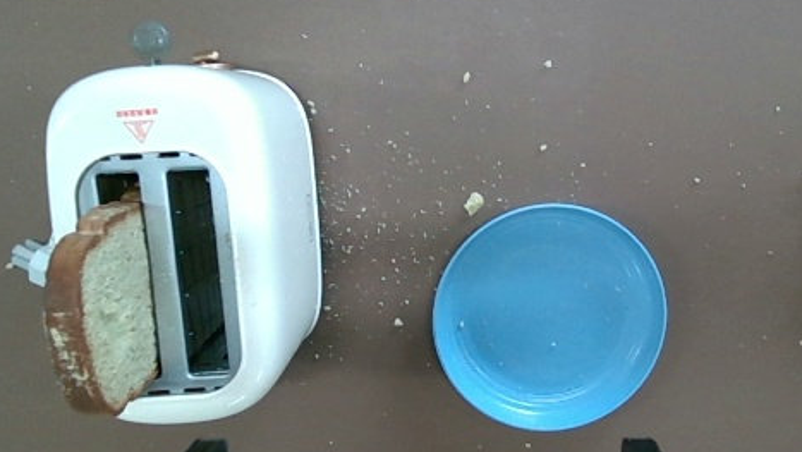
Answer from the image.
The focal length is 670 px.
farther object (the white toaster | the blue plate):
blue plate
the blue plate - width (inches):
7.8
